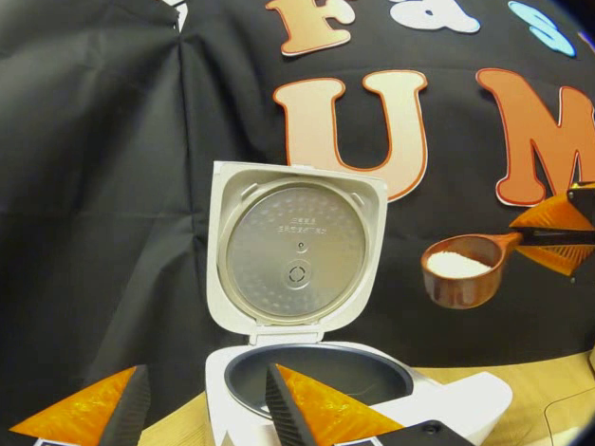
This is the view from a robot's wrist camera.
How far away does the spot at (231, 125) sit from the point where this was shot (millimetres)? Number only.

759

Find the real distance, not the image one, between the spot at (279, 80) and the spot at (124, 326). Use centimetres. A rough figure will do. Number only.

73

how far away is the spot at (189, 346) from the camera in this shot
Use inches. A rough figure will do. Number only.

24

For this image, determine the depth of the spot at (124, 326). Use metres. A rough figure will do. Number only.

0.52

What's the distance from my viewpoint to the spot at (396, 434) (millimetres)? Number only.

71

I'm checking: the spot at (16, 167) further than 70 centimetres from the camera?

no

